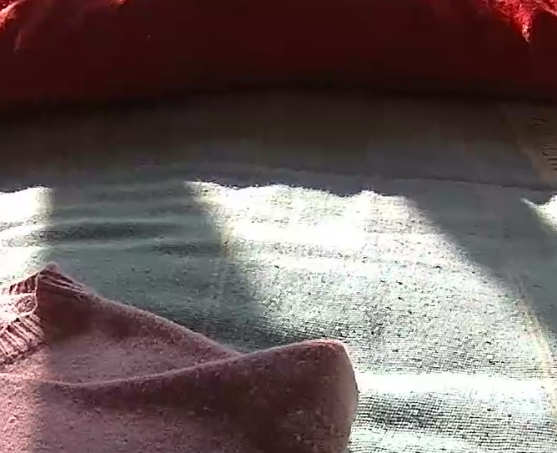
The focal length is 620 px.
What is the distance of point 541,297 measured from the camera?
0.998 ft

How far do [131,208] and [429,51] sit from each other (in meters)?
0.305

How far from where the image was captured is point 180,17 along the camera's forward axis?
0.528 m

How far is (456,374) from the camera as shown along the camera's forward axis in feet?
0.841

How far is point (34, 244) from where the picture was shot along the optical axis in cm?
35.9

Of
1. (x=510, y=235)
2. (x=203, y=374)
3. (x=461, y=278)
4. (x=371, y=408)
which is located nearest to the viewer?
(x=203, y=374)

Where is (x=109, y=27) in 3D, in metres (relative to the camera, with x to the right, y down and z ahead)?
(-0.144, -0.185, 0.531)

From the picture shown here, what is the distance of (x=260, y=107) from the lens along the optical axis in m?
0.531

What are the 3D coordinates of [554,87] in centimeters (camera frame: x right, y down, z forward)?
(26.2, -13.9, 53.6)

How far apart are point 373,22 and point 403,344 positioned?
34.2cm

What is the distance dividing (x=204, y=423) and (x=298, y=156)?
287mm

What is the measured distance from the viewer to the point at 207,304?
0.292 metres

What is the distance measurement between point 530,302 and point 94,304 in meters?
0.217

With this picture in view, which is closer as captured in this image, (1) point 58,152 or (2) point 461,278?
(2) point 461,278

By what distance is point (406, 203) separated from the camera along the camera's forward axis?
1.277 ft

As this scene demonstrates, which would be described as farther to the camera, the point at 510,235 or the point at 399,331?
the point at 510,235

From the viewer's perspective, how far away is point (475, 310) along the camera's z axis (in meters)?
0.295

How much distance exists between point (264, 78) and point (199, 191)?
0.633 ft

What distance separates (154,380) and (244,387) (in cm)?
3.0

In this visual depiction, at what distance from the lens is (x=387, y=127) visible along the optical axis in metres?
0.493

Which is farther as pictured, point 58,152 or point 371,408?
point 58,152

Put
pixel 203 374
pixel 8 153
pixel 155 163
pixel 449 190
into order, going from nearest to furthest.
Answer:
pixel 203 374 < pixel 449 190 < pixel 155 163 < pixel 8 153

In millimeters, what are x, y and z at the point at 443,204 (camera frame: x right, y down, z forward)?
(105, -17, 389)
